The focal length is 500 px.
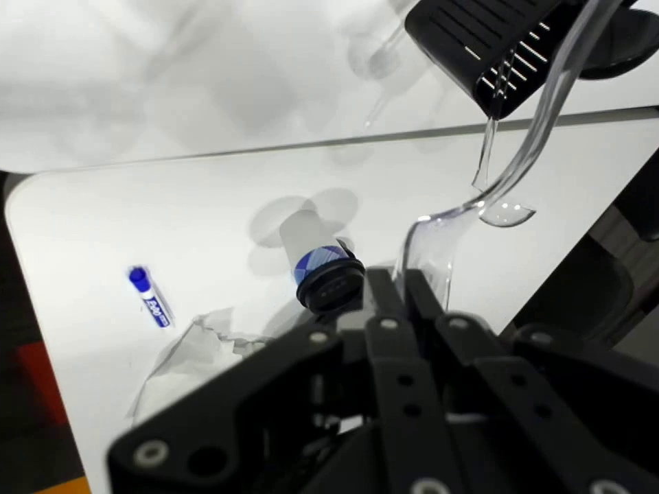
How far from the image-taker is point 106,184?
0.447 m

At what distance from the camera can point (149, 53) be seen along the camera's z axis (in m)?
0.375

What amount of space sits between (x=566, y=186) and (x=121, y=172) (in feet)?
2.220

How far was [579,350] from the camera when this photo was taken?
0.118 metres

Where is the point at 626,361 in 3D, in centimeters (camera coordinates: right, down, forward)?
(6.5, 2.5, 11.5)

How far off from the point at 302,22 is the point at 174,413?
0.384m

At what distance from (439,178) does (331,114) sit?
0.719 feet

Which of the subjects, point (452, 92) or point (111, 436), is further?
point (111, 436)

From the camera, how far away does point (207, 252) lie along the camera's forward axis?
576 mm

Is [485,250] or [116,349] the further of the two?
[485,250]

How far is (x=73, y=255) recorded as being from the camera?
19.35 inches

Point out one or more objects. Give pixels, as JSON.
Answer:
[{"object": "clear spoon", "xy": [544, 119]}]

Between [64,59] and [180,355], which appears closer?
[64,59]

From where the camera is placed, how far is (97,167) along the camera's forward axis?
43.0 cm

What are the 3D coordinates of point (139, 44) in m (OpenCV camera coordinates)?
(-0.141, -0.150, 0.366)

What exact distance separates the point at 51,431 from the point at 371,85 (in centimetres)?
207.0

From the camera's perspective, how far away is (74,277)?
51.5cm

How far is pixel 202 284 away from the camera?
0.618 m
